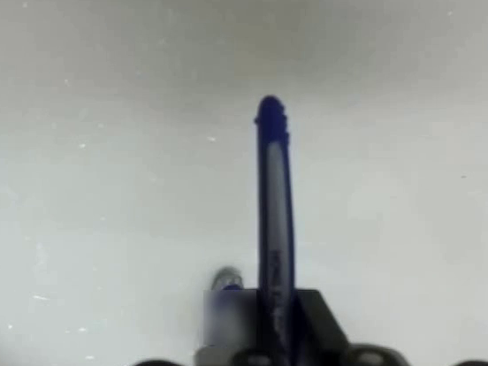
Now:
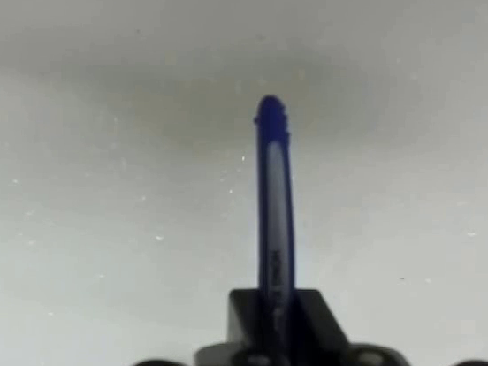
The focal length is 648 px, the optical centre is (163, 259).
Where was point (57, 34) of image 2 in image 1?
out of view
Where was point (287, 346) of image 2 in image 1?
on the gripper
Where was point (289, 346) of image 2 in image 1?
on the gripper
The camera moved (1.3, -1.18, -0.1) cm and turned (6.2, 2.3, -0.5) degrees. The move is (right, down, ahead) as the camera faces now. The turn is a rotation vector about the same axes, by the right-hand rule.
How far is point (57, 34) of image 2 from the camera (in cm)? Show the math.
Match in image 1: out of view, so can't triangulate
Depth by eye ≈ 18.1 cm
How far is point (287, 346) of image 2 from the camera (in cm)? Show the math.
Match in image 1: it moves with the camera, so can't triangulate
Depth by eye ≈ 15.6 cm
